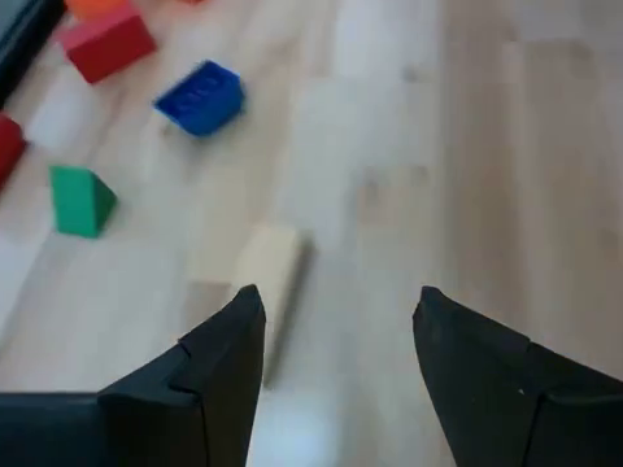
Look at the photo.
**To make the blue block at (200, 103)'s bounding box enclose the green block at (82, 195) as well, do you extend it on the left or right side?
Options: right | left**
left

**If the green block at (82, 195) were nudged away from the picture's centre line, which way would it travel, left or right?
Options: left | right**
left

